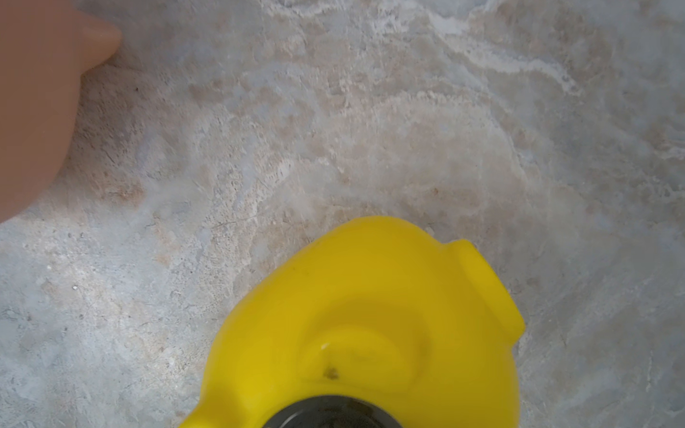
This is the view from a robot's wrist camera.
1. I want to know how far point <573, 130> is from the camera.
approx. 20.1 centimeters
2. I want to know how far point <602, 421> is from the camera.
approx. 21.1 centimeters
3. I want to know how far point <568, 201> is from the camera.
approx. 20.2 centimeters
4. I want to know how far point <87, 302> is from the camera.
approx. 16.6 centimeters
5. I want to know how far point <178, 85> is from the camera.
approx. 17.2 centimeters
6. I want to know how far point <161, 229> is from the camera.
approx. 17.1 centimeters
